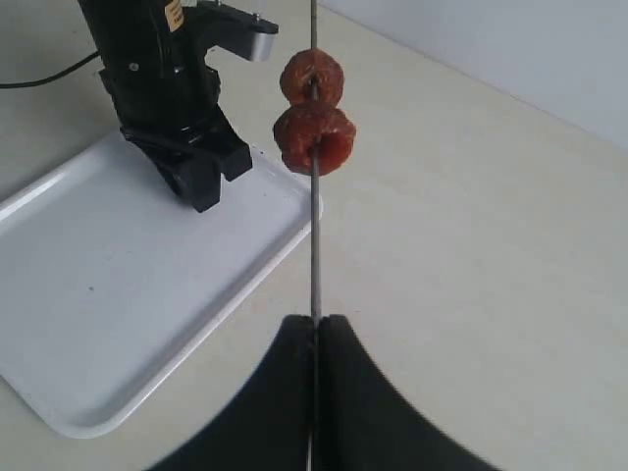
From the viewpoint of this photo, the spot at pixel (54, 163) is 41.8 cm away.
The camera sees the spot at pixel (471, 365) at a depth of 36.6 cm.
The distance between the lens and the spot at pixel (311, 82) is 14.8 cm.
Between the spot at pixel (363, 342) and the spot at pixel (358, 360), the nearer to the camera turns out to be the spot at pixel (358, 360).
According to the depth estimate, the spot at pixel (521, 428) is 34.4 cm from the camera.
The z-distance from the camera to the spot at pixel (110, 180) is 41.5 cm.
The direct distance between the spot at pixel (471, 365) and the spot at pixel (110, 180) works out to 32.9 cm.
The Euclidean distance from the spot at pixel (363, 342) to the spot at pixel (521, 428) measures 12.3 cm.
